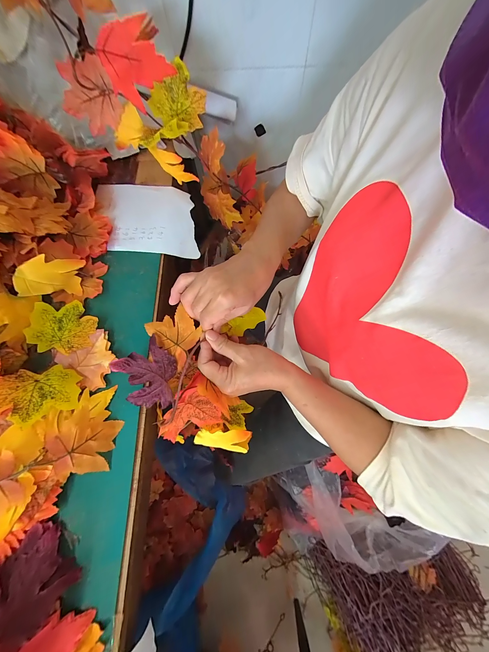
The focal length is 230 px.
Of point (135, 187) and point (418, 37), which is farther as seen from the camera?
point (135, 187)

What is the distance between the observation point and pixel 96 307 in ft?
1.19

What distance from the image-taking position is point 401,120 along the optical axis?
188 mm

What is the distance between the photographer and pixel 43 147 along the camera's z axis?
0.38 metres

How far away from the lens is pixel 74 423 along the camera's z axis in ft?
0.94

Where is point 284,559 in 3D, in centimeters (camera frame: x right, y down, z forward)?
(14.9, 86.7, 85.0)

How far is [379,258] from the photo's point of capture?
215mm

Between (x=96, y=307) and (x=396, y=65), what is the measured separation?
0.44 meters

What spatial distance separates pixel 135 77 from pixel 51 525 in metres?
0.60

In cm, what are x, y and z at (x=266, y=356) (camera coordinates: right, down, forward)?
(2.7, 3.6, 27.8)

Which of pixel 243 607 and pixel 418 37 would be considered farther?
pixel 243 607

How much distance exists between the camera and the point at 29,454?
0.27m

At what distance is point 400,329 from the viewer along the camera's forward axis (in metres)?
0.19

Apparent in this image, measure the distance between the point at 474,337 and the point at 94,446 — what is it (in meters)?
0.40

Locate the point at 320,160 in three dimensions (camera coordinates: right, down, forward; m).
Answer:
(0.093, -0.203, 0.281)

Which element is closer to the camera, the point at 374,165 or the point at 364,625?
the point at 374,165

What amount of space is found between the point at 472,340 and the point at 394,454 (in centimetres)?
15.4

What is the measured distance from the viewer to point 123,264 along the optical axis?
0.38m

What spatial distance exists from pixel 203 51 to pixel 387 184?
19.47 inches

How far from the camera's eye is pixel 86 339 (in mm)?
344

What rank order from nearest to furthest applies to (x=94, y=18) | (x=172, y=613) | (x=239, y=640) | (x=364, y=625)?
(x=94, y=18) < (x=172, y=613) < (x=364, y=625) < (x=239, y=640)

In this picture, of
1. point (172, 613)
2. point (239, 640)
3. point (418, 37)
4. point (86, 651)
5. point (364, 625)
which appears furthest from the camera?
point (239, 640)

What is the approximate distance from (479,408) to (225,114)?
0.63 m
